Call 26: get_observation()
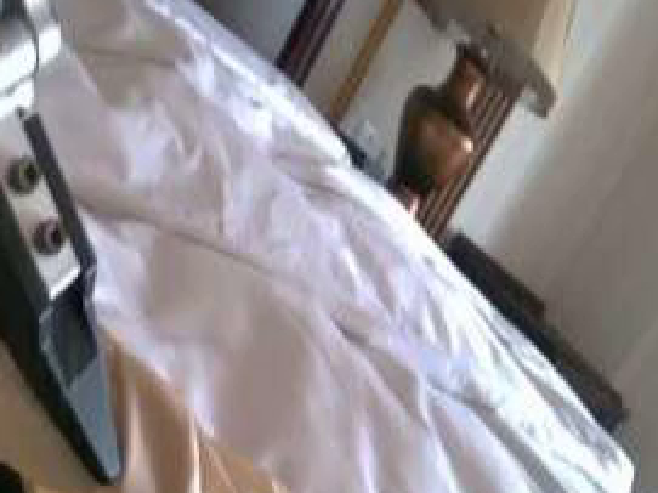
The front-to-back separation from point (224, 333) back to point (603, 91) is 264 centimetres.
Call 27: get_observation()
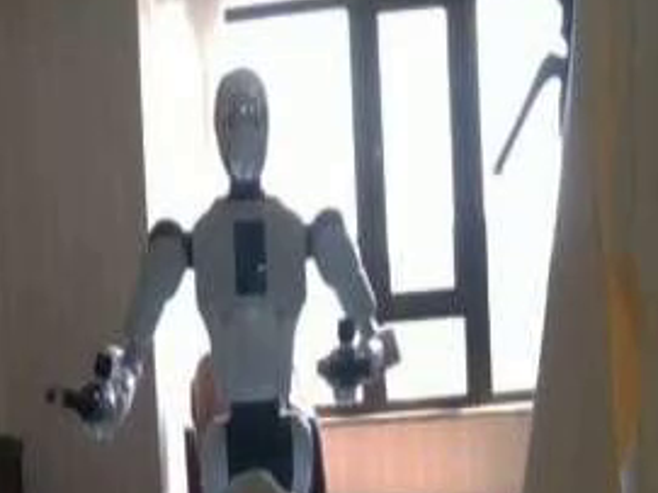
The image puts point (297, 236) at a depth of 204 centimetres.
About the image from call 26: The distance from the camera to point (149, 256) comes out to 58 centimetres.
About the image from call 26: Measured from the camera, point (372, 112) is 241 centimetres away.
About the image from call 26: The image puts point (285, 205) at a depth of 78 centimetres.
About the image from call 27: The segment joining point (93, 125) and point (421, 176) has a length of 211 centimetres.
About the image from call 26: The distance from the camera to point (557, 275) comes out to 350 centimetres.
